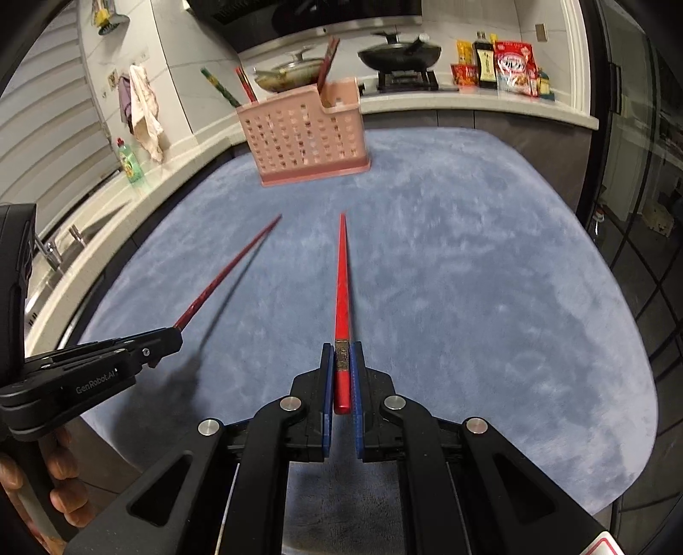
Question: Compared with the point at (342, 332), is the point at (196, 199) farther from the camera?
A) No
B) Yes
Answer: B) Yes

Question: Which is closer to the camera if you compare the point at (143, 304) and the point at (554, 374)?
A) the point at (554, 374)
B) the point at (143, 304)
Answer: A) the point at (554, 374)

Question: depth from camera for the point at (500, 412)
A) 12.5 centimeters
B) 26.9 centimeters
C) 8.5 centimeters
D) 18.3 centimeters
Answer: A) 12.5 centimeters

